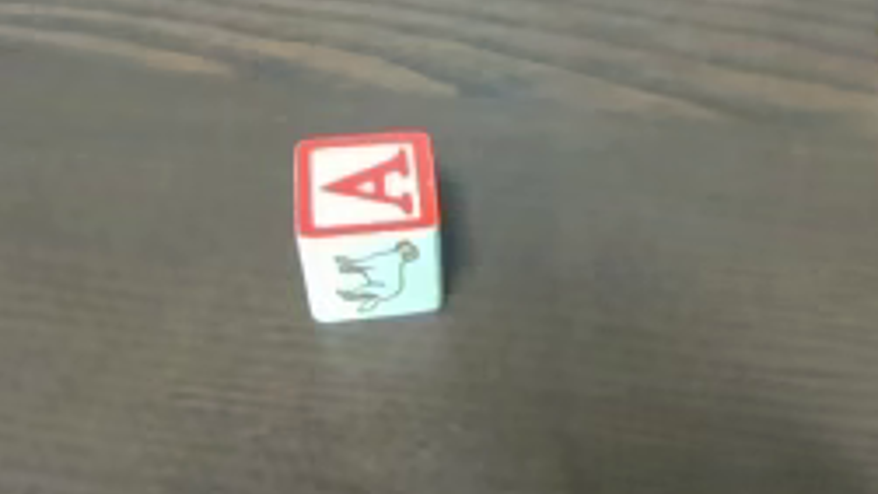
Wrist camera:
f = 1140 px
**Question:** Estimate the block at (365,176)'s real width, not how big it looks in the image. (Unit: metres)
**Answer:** 0.030 m.

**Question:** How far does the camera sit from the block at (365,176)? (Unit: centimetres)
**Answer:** 25.0 cm.

